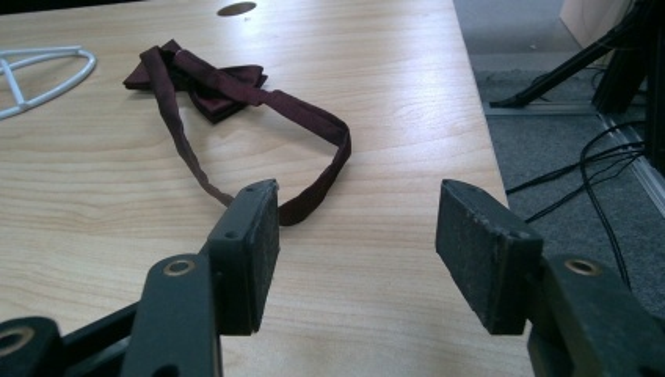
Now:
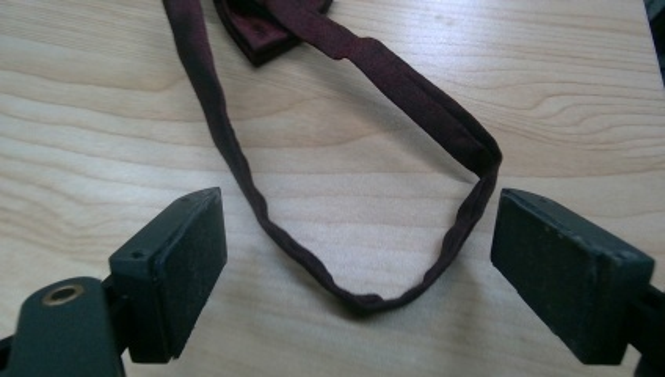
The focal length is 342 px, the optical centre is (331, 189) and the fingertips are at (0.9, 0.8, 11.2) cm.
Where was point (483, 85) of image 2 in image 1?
[358, 108]
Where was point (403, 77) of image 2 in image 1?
[293, 104]
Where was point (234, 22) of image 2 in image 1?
[199, 101]
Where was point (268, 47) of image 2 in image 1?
[221, 110]
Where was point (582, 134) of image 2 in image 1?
[423, 121]
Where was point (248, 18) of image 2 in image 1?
[208, 98]
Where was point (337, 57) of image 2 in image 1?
[258, 104]
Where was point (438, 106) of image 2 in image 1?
[314, 114]
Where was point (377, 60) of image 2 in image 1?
[279, 99]
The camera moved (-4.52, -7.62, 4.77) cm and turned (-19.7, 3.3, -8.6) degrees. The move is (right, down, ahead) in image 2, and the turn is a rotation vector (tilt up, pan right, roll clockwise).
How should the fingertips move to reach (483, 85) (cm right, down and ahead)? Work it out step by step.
Match in image 1: (358, 108)
Lens distortion: small
Without the rotation = (358, 108) rotated by (19.7, -3.3, 8.6) degrees = (364, -28)
Parallax in x = 364 - 483 = -119 px
Pixels from centre = 364 - 331 = 33 px
Depth = (focal length * move right - pixels from centre * move ahead) / parallax = (342 * (-4.52) - 33 * 4.77) / (-119) = (-1545.84 - 157.41) / (-119) = -1703.25 / (-119) = 14.3 cm
Right of the camera = (x - centre x) * depth / focal length = (483 - 331) * 14.3 / 342 = 6.4 cm
Down from the camera = (y - centre y) * depth / focal length = (85 - 189) * 14.3 / 342 = -4.3 cm
Offset = (right, down, depth) - fingertips = (6.4, -4.3, 14.3) - (0.9, 0.8, 11.2) = (5.5, -5.1, 3.1) cm
Would closing now pinch that exact spot? no
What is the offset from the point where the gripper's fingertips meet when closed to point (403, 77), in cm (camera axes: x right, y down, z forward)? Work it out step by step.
Match in image 1: (293, 104)
Lens distortion: small
Without the rotation = (293, 104) rotated by (19.7, -3.3, 8.6) degrees = (290, -47)
Parallax in y = -47 - 77 = -124 px
Pixels from centre = -47 - 189 = -236 px
Depth = (focal length * move down - pixels from centre * move ahead) / parallax = (342 * (-7.62) - (-236) * 4.77) / (-124) = (-2606.04 - (-1125.72)) / (-124) = -1480.32 / (-124) = 11.9 cm
Right of the camera = (x - centre x) * depth / focal length = (403 - 331) * 11.9 / 342 = 2.5 cm
Down from the camera = (y - centre y) * depth / focal length = (77 - 189) * 11.9 / 342 = -3.9 cm
Offset = (right, down, depth) - fingertips = (2.5, -3.9, 11.9) - (0.9, 0.8, 11.2) = (1.6, -4.7, 0.7) cm
Would closing now pinch that exact spot? no
